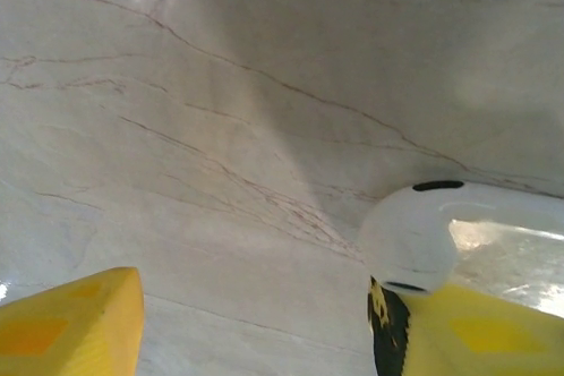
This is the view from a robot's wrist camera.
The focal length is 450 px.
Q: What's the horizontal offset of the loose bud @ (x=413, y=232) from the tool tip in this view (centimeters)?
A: right by 2.7
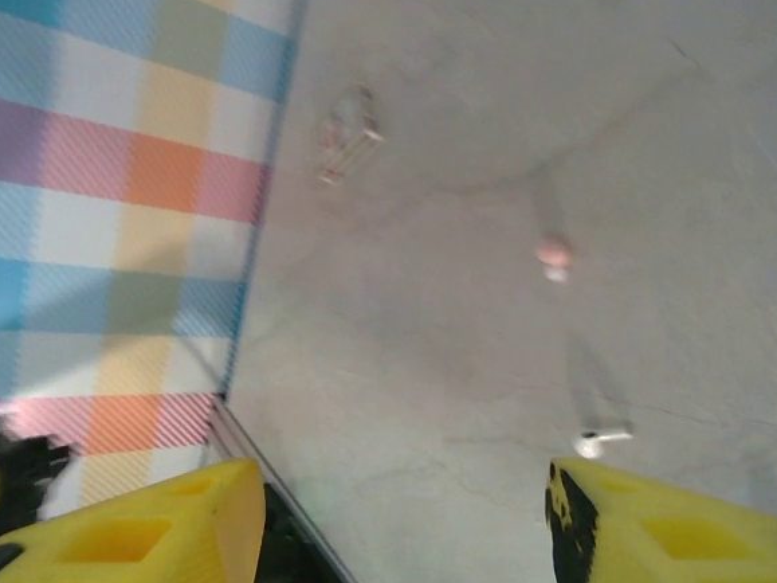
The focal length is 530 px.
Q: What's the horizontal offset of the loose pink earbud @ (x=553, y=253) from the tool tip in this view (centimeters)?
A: right by 9.6
